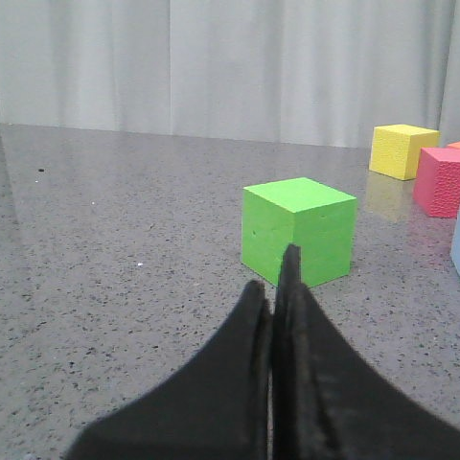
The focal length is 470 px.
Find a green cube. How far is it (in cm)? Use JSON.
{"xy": [298, 231], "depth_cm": 30.8}
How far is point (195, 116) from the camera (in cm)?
77.2
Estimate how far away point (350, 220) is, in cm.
33.9
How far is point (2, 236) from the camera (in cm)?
38.3
